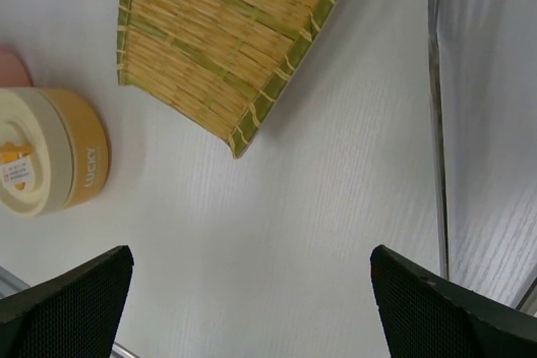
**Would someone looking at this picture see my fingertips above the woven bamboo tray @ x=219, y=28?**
no

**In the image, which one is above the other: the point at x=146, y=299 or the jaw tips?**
the jaw tips

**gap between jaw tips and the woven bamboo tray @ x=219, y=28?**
approximately 18.9 cm

